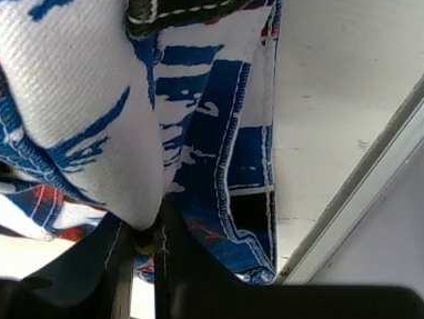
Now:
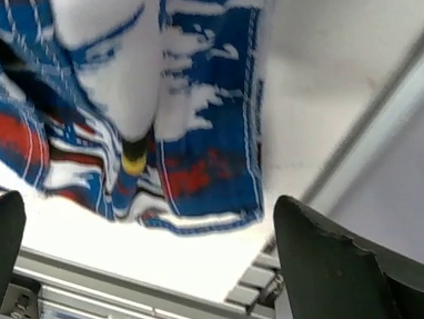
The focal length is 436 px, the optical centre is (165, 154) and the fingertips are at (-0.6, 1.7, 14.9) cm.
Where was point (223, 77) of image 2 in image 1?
[200, 136]
